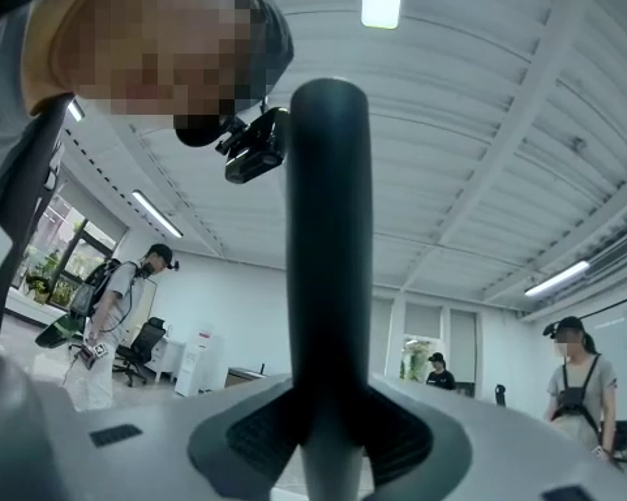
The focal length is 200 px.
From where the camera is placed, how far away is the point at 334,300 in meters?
0.061

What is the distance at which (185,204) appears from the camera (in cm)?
290.8

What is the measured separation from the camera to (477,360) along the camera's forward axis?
8.306ft

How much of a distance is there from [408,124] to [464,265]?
233.9cm

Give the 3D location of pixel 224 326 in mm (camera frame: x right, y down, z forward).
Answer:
(-1652, 1358, 3309)

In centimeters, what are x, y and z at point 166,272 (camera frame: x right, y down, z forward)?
(-335.7, 41.0, 395.9)

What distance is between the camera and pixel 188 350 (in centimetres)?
273.7

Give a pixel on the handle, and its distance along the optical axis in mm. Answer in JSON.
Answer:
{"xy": [327, 264], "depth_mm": 61}

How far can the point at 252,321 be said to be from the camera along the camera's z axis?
3338mm

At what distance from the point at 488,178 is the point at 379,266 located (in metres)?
2.225

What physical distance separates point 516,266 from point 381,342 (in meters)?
2.557

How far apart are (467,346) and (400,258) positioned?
7.297ft

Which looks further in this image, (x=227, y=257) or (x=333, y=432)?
(x=227, y=257)

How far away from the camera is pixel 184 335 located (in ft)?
10.616

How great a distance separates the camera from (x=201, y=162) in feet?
7.046

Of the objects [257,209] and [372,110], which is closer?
[372,110]

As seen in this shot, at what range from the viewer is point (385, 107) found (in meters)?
1.263

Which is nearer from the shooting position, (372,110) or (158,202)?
(372,110)
